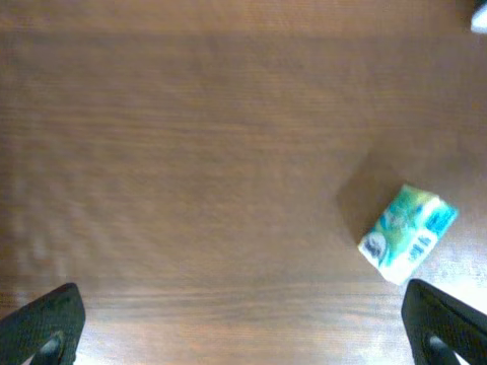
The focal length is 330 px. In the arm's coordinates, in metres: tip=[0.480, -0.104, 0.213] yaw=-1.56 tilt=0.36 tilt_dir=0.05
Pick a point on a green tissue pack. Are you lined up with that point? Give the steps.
Green tissue pack: pixel (414, 222)
Going straight down, the gripper lands at: (248, 197)
Error right in the picture ≈ 0.134 m
Error up in the picture ≈ -0.012 m
Picture right, in the arm's axes = (cos(yaw), sin(yaw)) = (cos(-1.56), sin(-1.56)) = (0.011, -1.000)
Picture up, in the arm's axes = (-sin(yaw), cos(yaw)) = (1.000, 0.011)
Move = error right × picture right + error up × picture up = 0.134 × (0.011, -1.000) + (-0.012) × (1.000, 0.011) = (-0.011, -0.134) m
Target = tip + move = (0.480, -0.104) + (-0.011, -0.134) = (0.469, -0.238) m
Length of the move = √((-0.011)² + (-0.134)²) = 0.134 m
Lined up (within 0.02 m)? 0.134 ≥ 0.02, so no
